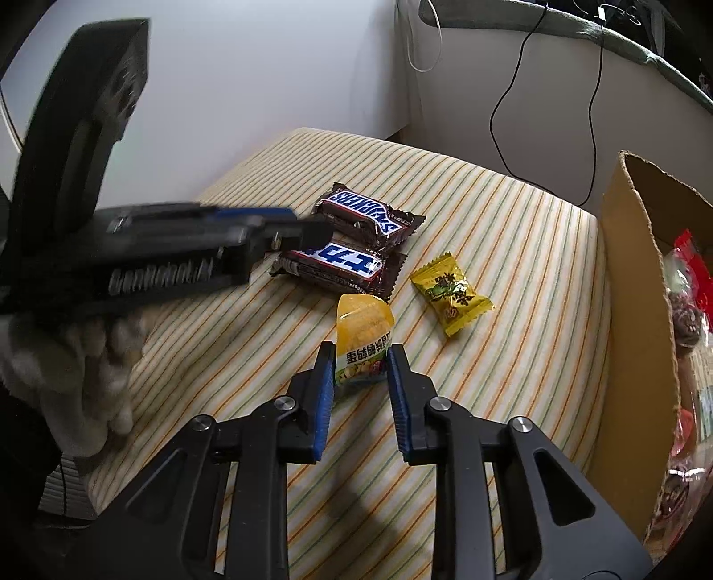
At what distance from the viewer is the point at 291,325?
15.4 cm

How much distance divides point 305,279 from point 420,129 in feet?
1.74

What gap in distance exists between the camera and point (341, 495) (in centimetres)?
9.6

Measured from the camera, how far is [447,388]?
119 millimetres

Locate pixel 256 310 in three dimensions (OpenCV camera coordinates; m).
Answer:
(-0.064, 0.017, 0.162)

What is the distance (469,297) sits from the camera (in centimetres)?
13.3

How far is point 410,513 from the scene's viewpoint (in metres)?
0.09

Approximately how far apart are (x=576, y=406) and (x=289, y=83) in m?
0.45

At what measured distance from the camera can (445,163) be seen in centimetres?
21.9

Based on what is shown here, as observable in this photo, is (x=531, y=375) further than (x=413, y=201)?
No

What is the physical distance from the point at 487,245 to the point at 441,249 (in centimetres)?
3.1

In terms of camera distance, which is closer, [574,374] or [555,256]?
[574,374]

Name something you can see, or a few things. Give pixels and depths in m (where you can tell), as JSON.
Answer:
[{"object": "yellow snack packet", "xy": [363, 326], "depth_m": 0.113}, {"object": "open cardboard box", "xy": [633, 277]}, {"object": "small yellow candy", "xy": [450, 292], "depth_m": 0.137}, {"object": "fuzzy white sleeve", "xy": [67, 357]}]

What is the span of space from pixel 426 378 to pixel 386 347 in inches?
1.07

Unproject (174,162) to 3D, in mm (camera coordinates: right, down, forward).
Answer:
(-210, -136, 239)

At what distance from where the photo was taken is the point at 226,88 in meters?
0.24

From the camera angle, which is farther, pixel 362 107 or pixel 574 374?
pixel 362 107

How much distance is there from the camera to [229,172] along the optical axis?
0.28m
